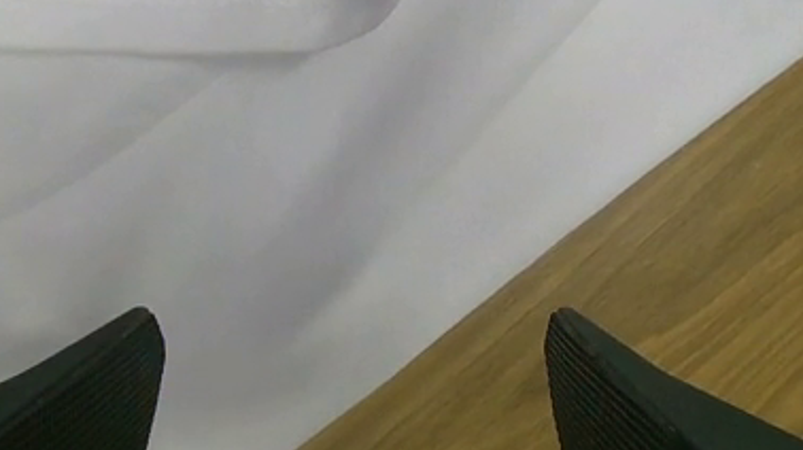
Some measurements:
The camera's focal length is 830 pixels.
Counting only the direction the gripper points, the white cloth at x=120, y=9 is ahead of the jaw tips by 66 mm.
Measured left/right from the fingertips, the white cloth sits 49 mm left.
